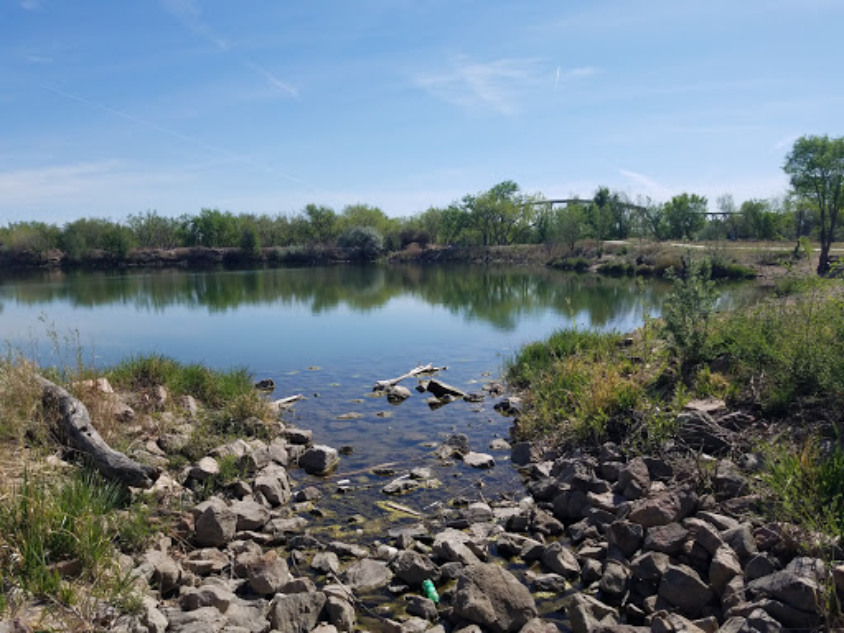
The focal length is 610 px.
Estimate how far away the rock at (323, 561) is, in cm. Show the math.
Opposite edges: (309, 564), (340, 564)
Actual size ≈ 33.0 cm
Size in pixels = 340 - 309 = 31 px
Distance from the camera = focal length · actual size / size in pixels = 610 · 33.0 / 31 = 649.4 cm
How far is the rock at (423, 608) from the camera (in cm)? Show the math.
Opposite edges: (406, 602), (438, 613)
Actual size ≈ 31.4 cm
Size in pixels = √((438 - 406)² + (613 - 602)²) = 34 px
Distance from the camera = focal length · actual size / size in pixels = 610 · 31.4 / 34 = 563.4 cm
